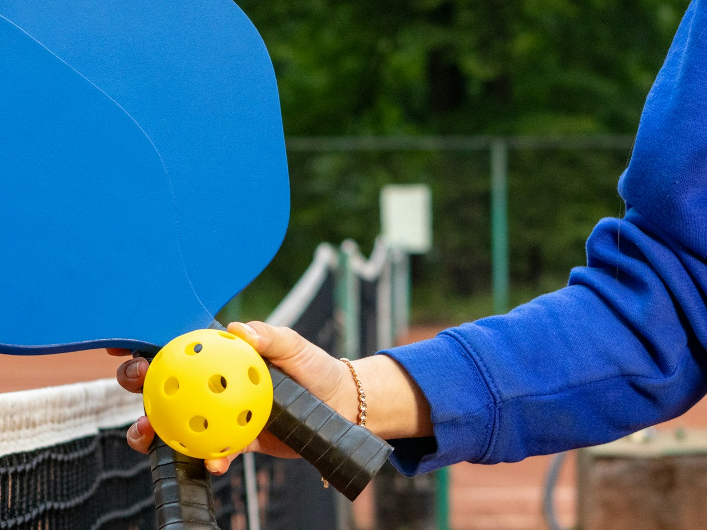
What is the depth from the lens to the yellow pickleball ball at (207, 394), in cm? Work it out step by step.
Edges: (142, 392), (273, 392)
True size across the view ≈ 7.4 cm
Apparent size = 273 - 142 = 131 px
Focal length ≈ 3450 px
Distance from the camera = focal length · true size / apparent size = 3450 · 7.4 / 131 = 194.9 cm
